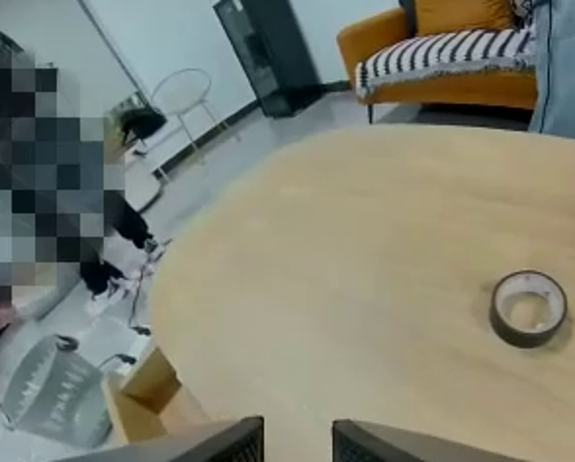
So how far away from us is the spot at pixel <173, 104> in this picture? Use millimetres.
Approx. 2512mm
For this image, determine the depth of the spot at pixel <257, 414>. Use millimetres.
Approx. 210mm
What's the additional depth of the spot at pixel <171, 233> compared with the spot at pixel <167, 415>? Use millimetres.
Approx. 1301mm
